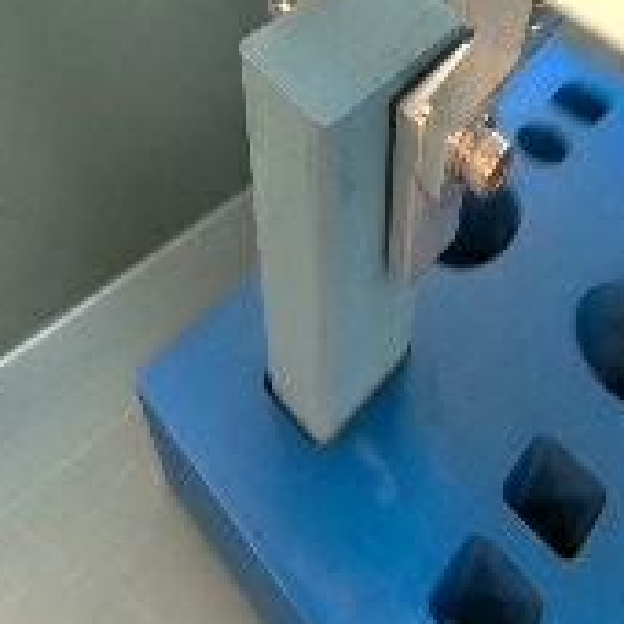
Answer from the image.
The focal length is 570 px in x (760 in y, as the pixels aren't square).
Which has more distance from the camera: pixel x=438, y=277 or pixel x=178, y=12?
(A) pixel x=438, y=277 (B) pixel x=178, y=12
B
How much further from the lens than pixel x=512, y=464 is pixel x=111, y=196?
(A) 100 millimetres (B) 208 millimetres
A
distance pixel x=512, y=464 and pixel x=409, y=423
In millimeters, please. A rough figure will do.
31 millimetres
In terms of distance from the camera, does pixel x=137, y=548 exceed pixel x=409, y=423?
(A) No (B) Yes
B
Please report the distance between the lens and pixel x=585, y=405.
(A) 51 millimetres (B) 93 millimetres (C) 171 millimetres (D) 28 millimetres
C
How far is pixel x=137, y=548 from pixel x=438, y=277?
(A) 129 millimetres (B) 67 millimetres
A
